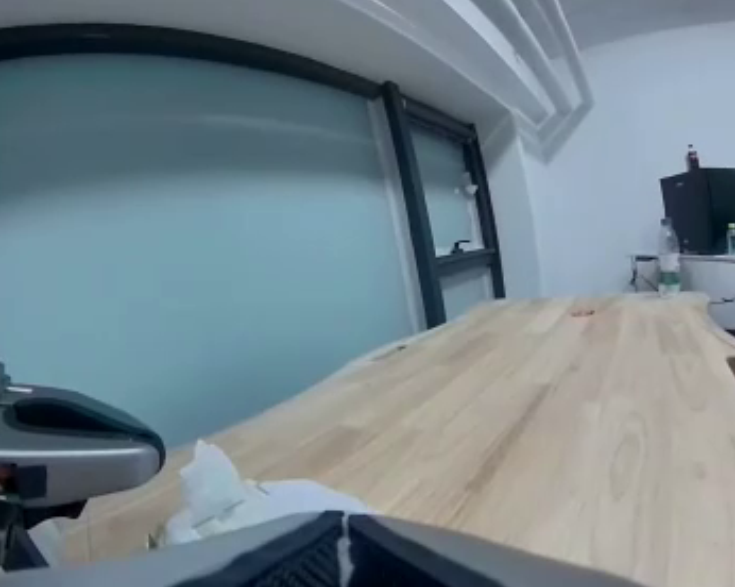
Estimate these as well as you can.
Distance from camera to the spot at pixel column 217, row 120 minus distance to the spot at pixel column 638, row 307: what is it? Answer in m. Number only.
0.18
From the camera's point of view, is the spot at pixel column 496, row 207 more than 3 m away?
no
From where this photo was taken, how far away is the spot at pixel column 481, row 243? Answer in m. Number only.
2.13
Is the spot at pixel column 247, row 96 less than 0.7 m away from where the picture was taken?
no
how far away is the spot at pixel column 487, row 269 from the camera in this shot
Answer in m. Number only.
2.20
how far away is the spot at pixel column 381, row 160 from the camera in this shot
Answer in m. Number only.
1.46
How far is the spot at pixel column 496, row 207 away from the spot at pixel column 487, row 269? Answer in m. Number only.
0.41
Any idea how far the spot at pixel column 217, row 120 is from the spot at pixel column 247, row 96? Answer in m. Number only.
0.16
